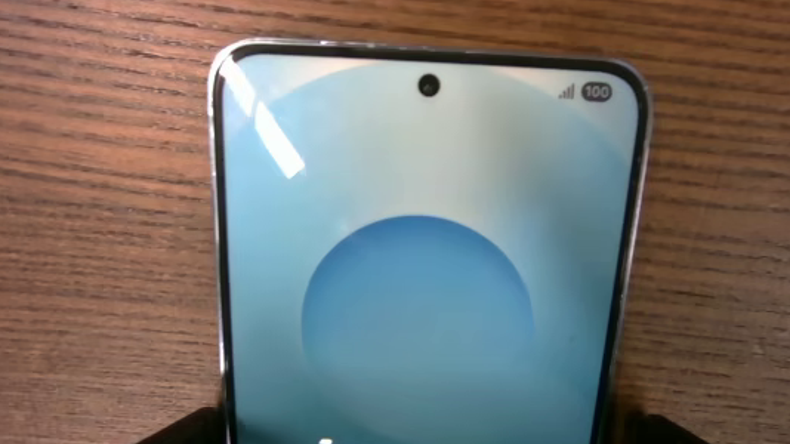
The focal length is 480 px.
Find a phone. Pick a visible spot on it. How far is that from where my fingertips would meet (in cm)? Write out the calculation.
Where the fingertips would meet: at (431, 436), depth: about 9.5 cm
Phone: at (426, 169), depth: about 8.2 cm
Ahead = object depth - fingertip depth = 8.2 - 9.5 = -1.3 cm
Right of the fingertips: about -0.1 cm
Down from the fingertips: about -5.0 cm
Distance = sqrt(ahead^2 + right^2 + down^2) = sqrt((-1.3)^2 + (-0.1)^2 + (-5.0)^2) = 5.2 cm
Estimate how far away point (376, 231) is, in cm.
8.4
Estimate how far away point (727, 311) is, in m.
0.092
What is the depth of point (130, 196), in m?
0.087
